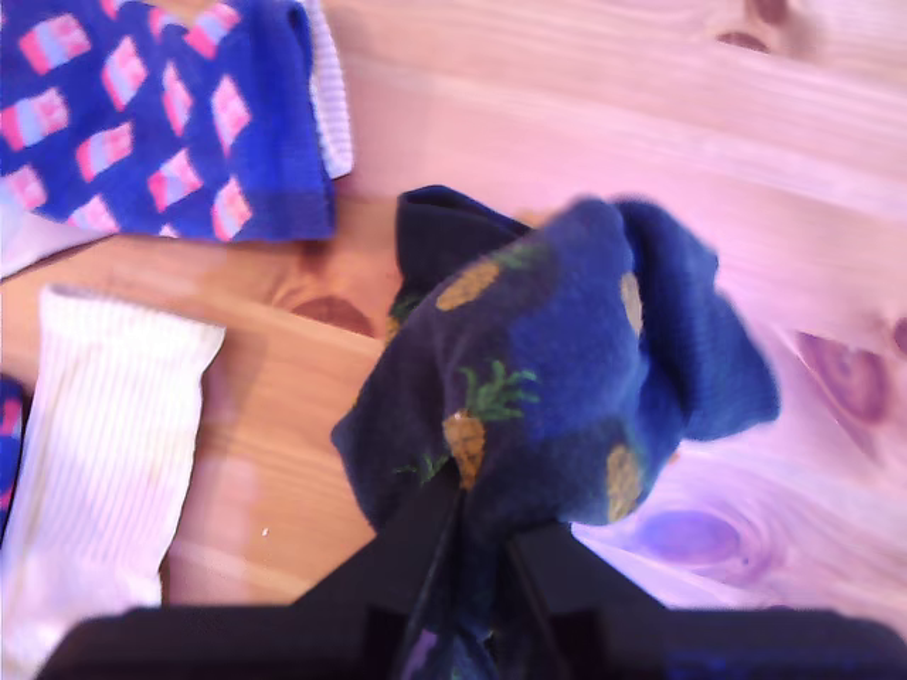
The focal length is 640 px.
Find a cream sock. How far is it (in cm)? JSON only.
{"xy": [111, 428], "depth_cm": 24.2}
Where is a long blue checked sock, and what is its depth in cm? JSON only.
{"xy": [149, 123], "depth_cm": 22.3}
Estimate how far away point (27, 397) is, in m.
0.247
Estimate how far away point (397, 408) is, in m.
0.135
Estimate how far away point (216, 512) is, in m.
0.240
